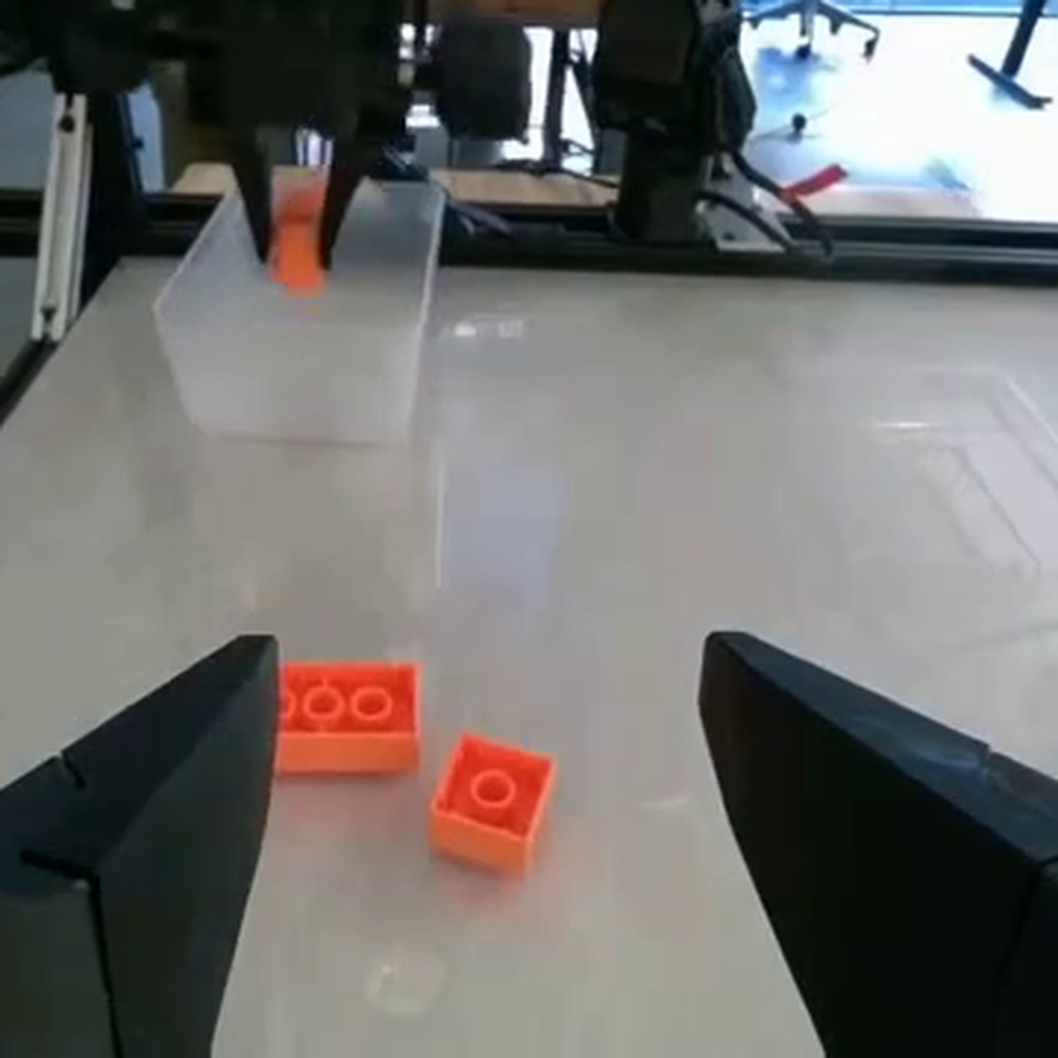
Question: Tell me the width of the orange block @ (498, 780) in the real world.
Answer: 32 millimeters

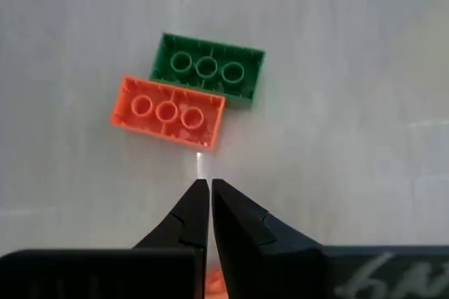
Question: Tell me the width of the green block @ (215, 67) in the real world.
Answer: 29 millimeters

